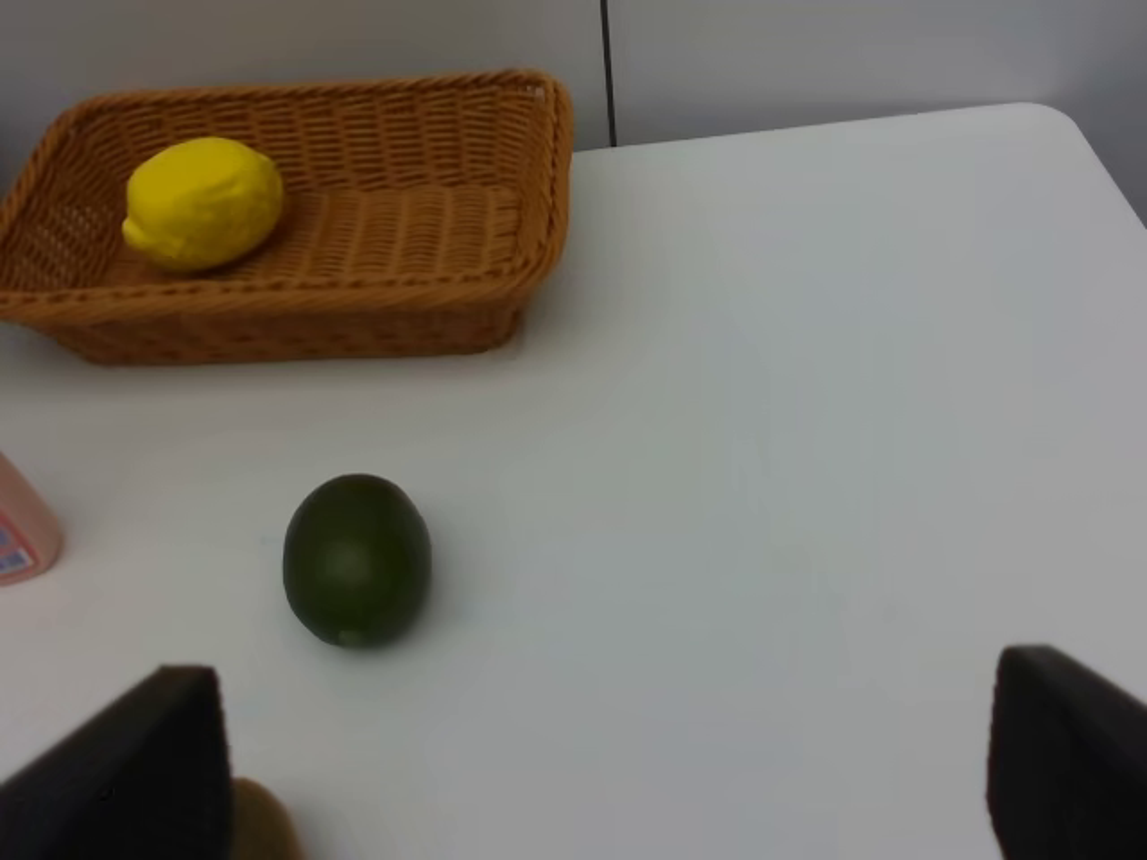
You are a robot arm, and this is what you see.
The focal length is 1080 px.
Would a ruler show the green avocado at (355, 547) as wider than 0.1 m? Answer yes or no. no
The green avocado at (355, 547) from the bottle at (29, 529), distance? Best guess: 0.149 m.
